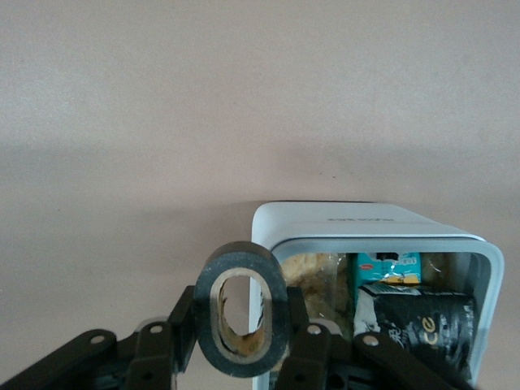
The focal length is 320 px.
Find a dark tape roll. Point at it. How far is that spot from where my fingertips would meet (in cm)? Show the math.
Where the fingertips would meet: pixel (242, 317), depth ~ 16.4 cm
Dark tape roll: pixel (244, 357), depth ~ 13.8 cm
Ahead = object depth - fingertip depth = 13.8 - 16.4 = -2.6 cm
Right of the fingertips ~ 0.3 cm
Down from the fingertips ~ 0.8 cm
Straight-line distance = sqrt(ahead**2 + right**2 + down**2) = sqrt((-2.6)**2 + 0.3**2 + 0.8**2) = 2.7 cm
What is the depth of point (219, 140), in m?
0.274
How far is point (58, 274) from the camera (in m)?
0.284
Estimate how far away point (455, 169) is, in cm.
30.3
